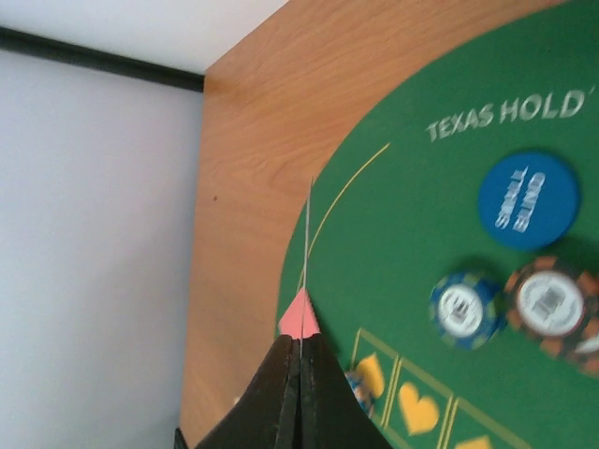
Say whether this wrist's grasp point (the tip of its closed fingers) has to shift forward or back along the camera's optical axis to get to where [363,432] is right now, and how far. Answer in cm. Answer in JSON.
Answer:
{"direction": "back", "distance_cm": 4.4}

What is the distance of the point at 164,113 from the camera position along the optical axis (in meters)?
0.699

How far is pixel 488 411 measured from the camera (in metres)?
0.198

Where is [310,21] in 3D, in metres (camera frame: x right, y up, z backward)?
(0.010, 0.208, -0.373)

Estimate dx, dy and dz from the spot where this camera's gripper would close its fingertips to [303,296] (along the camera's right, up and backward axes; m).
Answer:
(0.003, -0.037, -0.262)

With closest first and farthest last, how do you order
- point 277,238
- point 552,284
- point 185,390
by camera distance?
point 552,284
point 277,238
point 185,390

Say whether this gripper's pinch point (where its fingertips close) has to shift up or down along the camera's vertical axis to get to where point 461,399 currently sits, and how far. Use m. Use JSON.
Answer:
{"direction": "down", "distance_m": 0.069}

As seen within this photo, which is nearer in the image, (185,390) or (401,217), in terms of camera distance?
(401,217)

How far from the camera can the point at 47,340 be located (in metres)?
0.643

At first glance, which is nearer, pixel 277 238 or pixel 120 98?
pixel 277 238

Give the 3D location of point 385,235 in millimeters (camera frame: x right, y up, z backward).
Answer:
(63, -8, -270)

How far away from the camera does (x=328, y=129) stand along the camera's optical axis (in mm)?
338

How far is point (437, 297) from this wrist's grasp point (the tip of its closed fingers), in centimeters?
14.2

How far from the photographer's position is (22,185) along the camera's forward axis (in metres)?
0.601

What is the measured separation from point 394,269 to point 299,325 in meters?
0.134

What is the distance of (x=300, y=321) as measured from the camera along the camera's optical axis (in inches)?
14.00

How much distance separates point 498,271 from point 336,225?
147 mm

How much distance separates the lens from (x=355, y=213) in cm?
30.0

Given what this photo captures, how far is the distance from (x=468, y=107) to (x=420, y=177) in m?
0.051

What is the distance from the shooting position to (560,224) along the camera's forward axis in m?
0.168

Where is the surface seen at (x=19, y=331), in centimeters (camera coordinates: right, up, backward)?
(-48.1, -18.4, -62.1)

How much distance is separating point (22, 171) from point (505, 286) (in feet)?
2.325

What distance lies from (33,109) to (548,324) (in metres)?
0.738

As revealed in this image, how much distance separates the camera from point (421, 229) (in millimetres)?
242

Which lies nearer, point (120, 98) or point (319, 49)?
point (319, 49)

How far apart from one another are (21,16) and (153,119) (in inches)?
9.20

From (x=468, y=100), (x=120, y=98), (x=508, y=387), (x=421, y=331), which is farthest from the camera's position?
(x=120, y=98)
